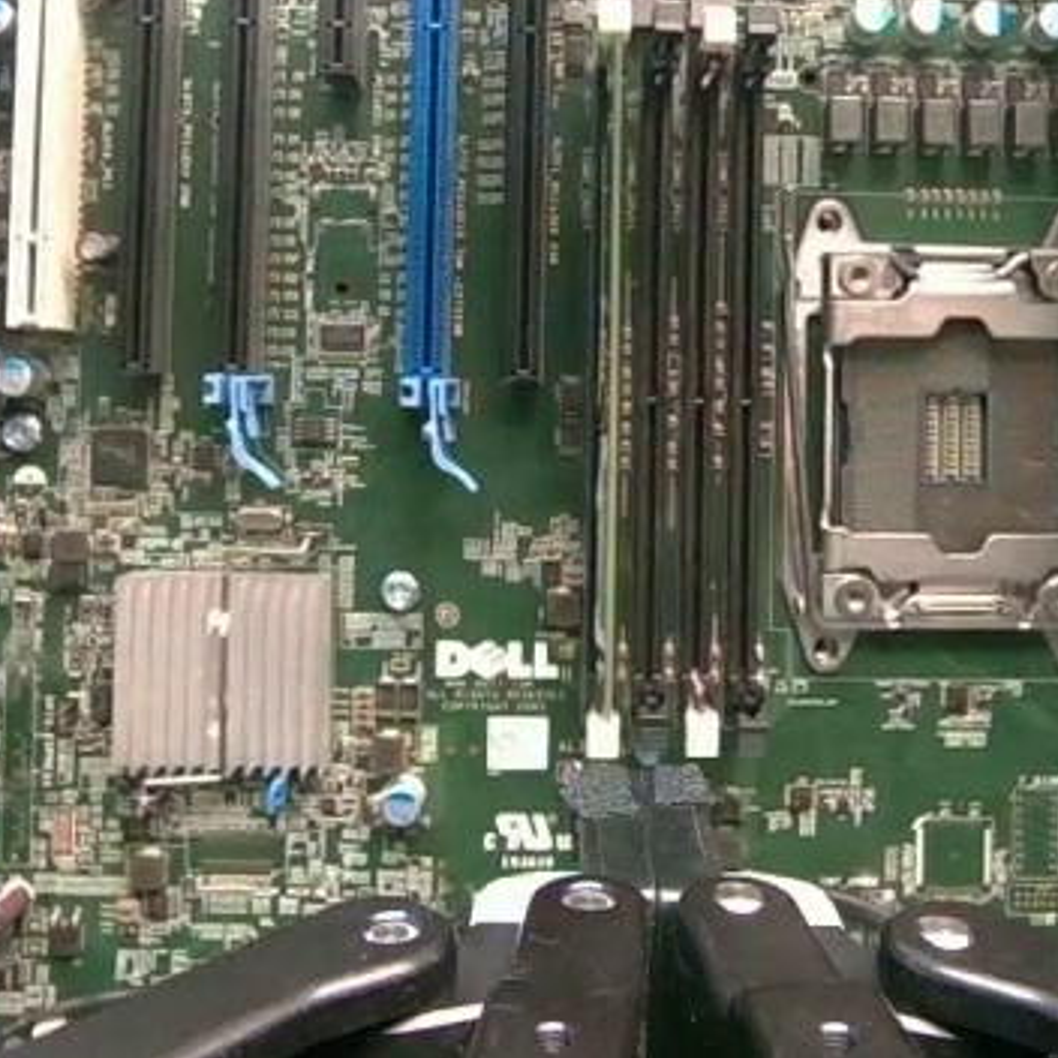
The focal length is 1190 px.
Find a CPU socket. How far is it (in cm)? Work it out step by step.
Pixel: (939, 452)
Edge pixels: (954, 247), (954, 629)
Size in pixels = 629 − 247 = 382 px
Real size ≈ 8.5 cm
Distance from the camera = focal length × real size ÷ size in pixels = 1190 × 8.5 ÷ 382 = 26.5 cm
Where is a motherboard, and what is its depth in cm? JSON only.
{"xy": [593, 287], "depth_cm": 26.5}
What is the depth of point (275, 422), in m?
0.263
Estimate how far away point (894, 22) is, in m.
0.271
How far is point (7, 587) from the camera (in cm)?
25.9
